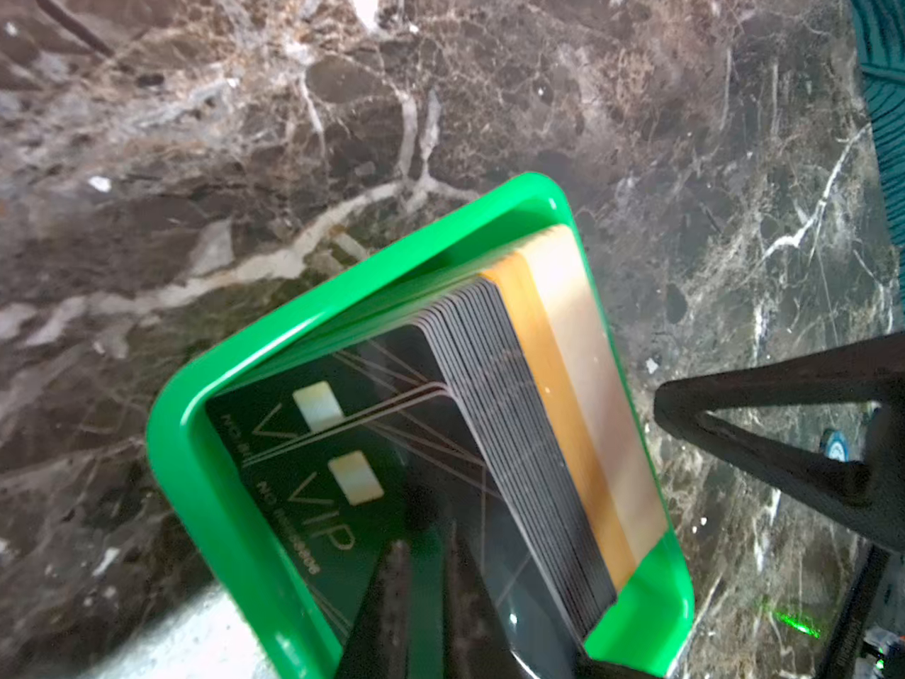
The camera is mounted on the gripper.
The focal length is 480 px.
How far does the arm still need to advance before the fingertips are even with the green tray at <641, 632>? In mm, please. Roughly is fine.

The green tray at <641, 632>: 19 mm.

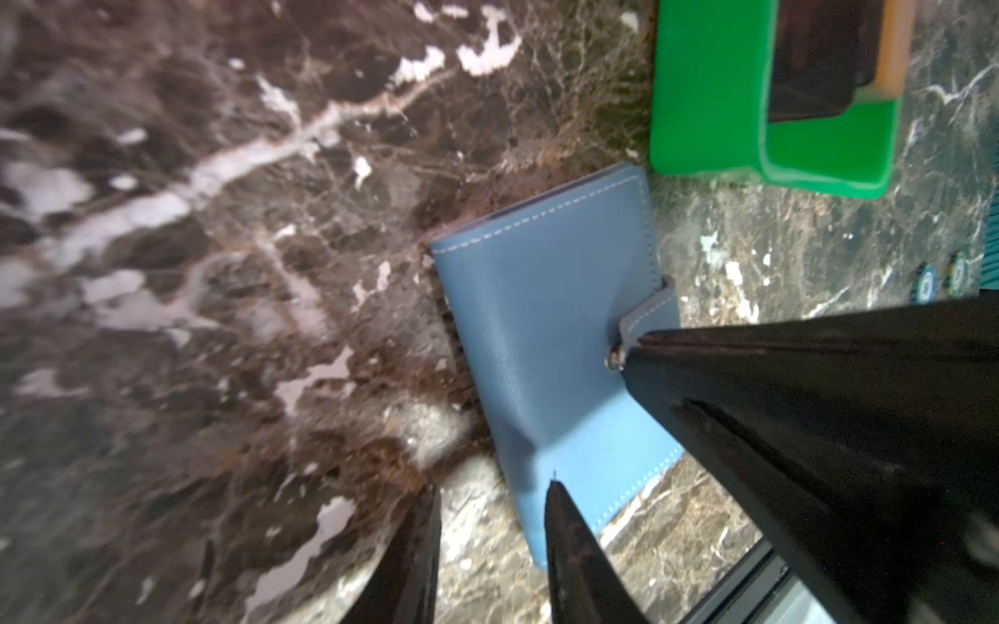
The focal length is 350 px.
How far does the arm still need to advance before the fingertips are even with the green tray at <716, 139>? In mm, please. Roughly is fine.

The green tray at <716, 139>: 49 mm.

